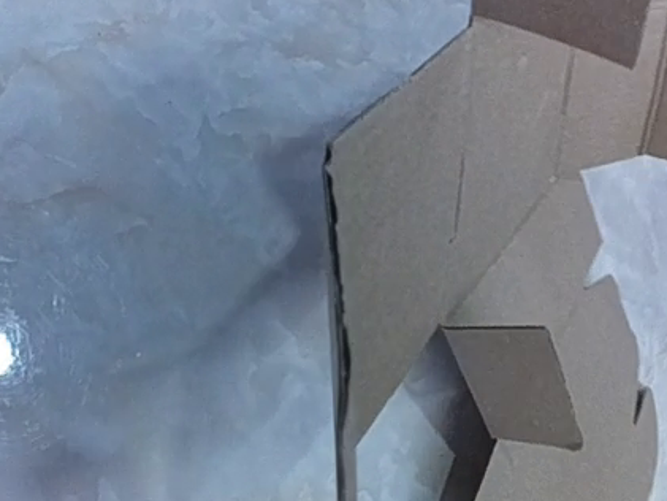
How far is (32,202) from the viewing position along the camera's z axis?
174 millimetres

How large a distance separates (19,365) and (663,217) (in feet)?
1.471

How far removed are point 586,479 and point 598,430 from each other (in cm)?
2.8

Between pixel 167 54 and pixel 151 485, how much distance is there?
167 millimetres

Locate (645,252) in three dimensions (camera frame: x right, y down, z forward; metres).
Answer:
(0.230, -0.001, 0.370)

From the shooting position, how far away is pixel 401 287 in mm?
131

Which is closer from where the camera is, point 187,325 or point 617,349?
point 187,325

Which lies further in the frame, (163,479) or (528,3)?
(163,479)

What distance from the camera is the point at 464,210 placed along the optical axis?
15.2 centimetres

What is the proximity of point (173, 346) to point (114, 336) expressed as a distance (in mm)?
21

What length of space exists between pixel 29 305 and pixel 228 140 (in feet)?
0.332

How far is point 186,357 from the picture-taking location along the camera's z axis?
0.187 metres

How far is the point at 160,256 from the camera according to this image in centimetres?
19.3

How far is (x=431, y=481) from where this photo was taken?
222mm

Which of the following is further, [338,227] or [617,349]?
[617,349]

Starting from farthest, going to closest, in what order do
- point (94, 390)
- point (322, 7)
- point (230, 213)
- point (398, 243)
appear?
point (322, 7) > point (230, 213) > point (94, 390) > point (398, 243)

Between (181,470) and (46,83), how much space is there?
150 mm

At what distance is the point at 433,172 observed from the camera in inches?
4.98

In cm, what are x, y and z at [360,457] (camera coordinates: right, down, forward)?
(1.1, 8.1, 20.9)

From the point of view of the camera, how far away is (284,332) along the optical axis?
20.9cm

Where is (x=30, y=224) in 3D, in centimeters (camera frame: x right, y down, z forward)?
(-10.3, -1.0, 17.2)

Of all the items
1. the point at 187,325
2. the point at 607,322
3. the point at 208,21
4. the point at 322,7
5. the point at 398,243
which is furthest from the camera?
the point at 607,322

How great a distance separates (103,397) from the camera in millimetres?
169
